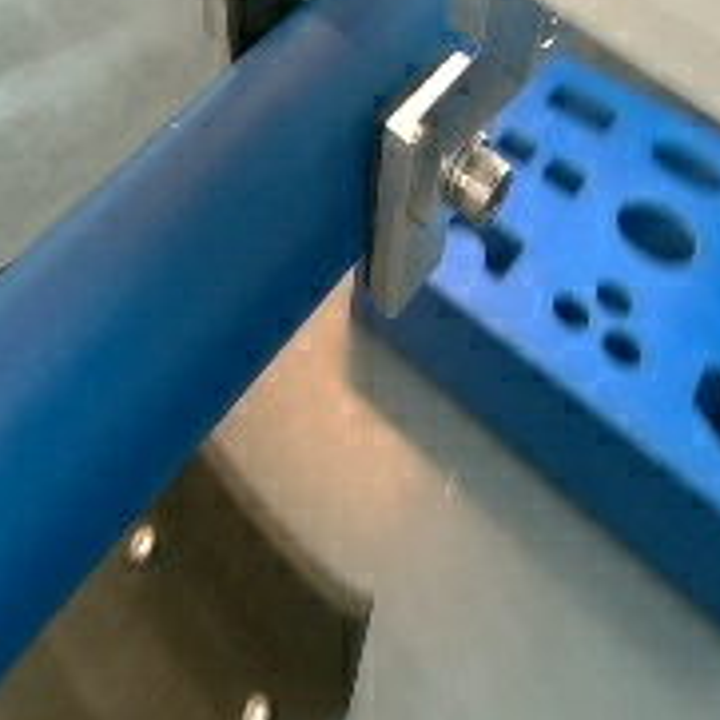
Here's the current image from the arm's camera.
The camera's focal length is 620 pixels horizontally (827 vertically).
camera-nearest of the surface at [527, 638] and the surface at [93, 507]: the surface at [93, 507]
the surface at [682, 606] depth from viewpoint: 30.3 centimetres
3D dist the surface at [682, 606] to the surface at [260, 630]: 19.3 centimetres
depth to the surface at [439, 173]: 11.9 centimetres
